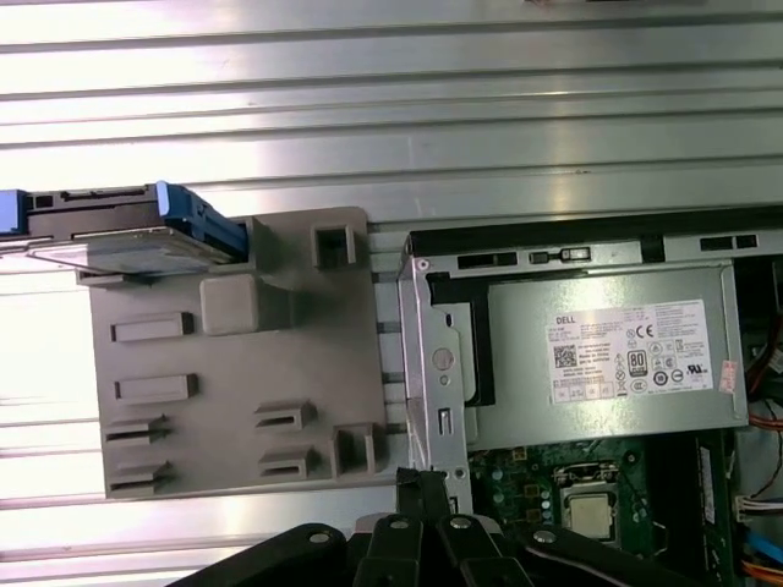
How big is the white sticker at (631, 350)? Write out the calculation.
Real span ≈ 7.6 cm
Edges: (549, 359), (707, 343)
Span in the image = √((707 - 549)² + (359 - 343)²) = 159 px
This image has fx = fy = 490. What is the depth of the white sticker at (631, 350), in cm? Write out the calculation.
Distance = focal length × real span / span in the image = 490 × 7.6 / 159 = 23.4 cm
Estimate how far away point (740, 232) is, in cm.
21.8
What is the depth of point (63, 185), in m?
0.38
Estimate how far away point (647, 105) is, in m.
0.39
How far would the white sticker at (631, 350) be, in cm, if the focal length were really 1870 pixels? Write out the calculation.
Distance = focal length × real span / span in the image = 1870 × 7.6 / 159 = 89.4 cm
